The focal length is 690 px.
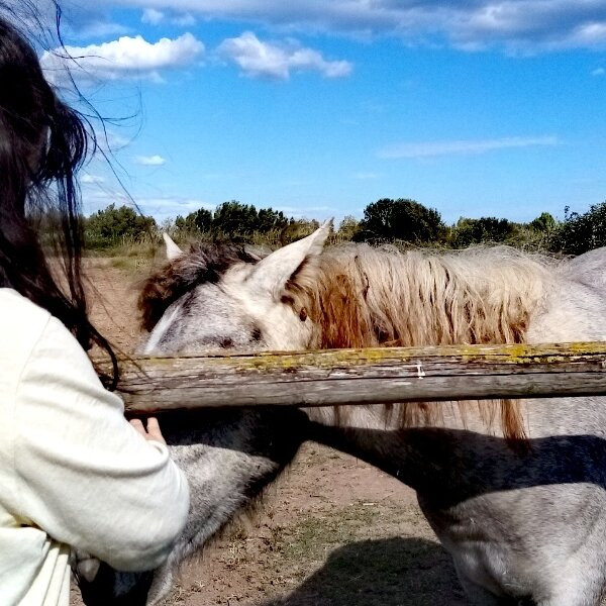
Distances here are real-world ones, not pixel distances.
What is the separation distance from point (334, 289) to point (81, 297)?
1249 mm

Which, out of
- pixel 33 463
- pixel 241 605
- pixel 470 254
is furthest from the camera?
pixel 241 605

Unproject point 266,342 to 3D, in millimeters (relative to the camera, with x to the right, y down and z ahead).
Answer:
(-132, 143, 2480)

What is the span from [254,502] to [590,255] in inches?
89.9

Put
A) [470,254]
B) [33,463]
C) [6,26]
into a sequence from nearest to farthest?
[33,463] → [6,26] → [470,254]

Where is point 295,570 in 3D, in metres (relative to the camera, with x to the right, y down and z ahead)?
(-0.05, 1.88, 4.86)

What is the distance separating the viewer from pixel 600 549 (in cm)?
264

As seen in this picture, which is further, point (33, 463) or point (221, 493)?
point (221, 493)

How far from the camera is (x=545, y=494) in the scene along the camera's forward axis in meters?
2.58

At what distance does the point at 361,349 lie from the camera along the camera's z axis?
229 cm

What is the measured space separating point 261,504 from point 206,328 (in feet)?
2.59

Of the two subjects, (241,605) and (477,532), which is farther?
(241,605)

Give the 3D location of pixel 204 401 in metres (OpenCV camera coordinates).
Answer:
(-0.31, 0.31, 2.20)

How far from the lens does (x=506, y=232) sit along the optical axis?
50.0 ft

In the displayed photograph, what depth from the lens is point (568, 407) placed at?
8.69ft

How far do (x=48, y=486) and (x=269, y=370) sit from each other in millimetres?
1213

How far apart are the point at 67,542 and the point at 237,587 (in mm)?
3797

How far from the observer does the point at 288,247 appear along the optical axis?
8.48 feet

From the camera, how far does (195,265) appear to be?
8.50 ft

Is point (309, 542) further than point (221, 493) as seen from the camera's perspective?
Yes

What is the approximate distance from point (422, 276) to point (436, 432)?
23.5 inches

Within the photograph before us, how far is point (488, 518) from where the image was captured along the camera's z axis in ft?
8.69

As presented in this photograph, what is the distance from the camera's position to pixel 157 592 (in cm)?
244
